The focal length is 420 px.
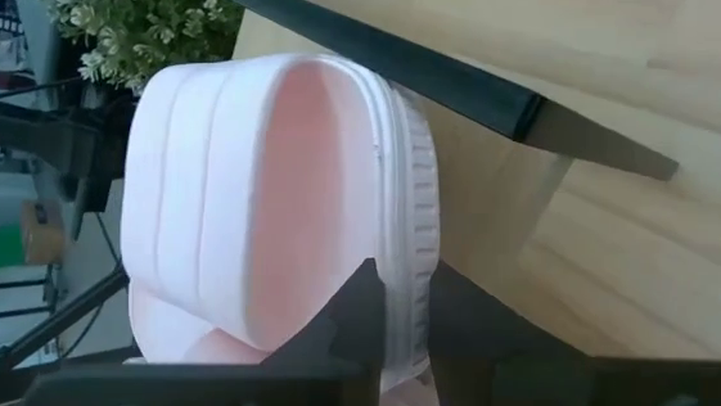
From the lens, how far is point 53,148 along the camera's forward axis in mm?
477

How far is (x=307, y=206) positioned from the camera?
5.35 inches

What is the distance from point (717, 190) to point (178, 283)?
0.245 m

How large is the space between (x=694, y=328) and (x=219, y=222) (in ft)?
0.752

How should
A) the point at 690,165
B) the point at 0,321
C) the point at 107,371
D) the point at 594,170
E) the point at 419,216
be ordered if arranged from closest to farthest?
the point at 107,371 < the point at 419,216 < the point at 690,165 < the point at 594,170 < the point at 0,321

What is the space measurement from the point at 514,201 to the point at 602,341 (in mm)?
95

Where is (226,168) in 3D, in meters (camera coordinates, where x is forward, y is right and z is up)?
(0.133, -0.042, 0.011)

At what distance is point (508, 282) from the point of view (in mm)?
273

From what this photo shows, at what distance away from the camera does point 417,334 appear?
0.320 ft

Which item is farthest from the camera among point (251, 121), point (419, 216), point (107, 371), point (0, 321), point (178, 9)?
point (0, 321)

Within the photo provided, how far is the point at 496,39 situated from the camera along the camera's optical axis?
0.282 metres

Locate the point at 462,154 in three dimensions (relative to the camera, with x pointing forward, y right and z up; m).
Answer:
(0.300, 0.073, 0.035)

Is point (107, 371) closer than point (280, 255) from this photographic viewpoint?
Yes

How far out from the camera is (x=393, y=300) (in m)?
0.095

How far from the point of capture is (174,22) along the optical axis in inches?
11.65

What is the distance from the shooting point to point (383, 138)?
0.104 meters

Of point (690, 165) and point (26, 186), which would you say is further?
point (26, 186)

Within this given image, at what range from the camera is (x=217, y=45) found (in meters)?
0.312

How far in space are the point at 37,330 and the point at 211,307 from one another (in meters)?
0.607

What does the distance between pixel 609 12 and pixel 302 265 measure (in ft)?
0.748

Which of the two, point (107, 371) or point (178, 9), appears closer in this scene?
point (107, 371)

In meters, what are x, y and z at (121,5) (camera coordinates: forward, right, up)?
(0.288, -0.166, 0.137)

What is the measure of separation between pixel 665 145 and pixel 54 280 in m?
6.574
